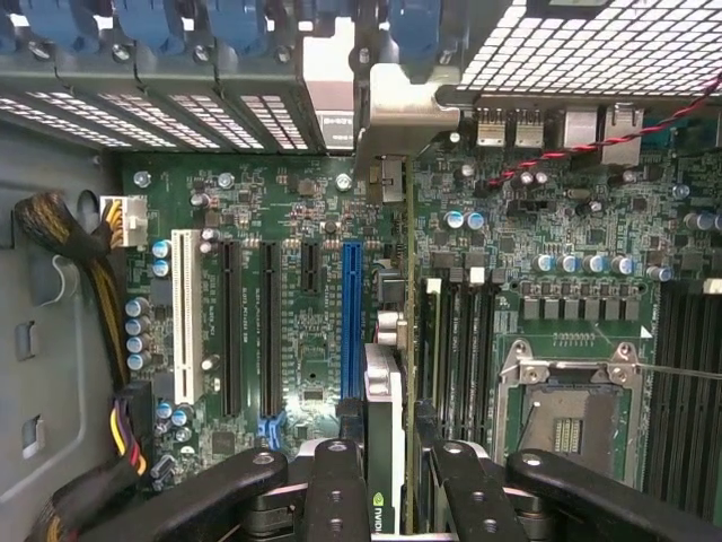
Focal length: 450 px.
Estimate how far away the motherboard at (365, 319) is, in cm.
22.9
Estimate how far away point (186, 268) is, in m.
0.21
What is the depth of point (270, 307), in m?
0.22
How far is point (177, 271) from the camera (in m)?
0.21
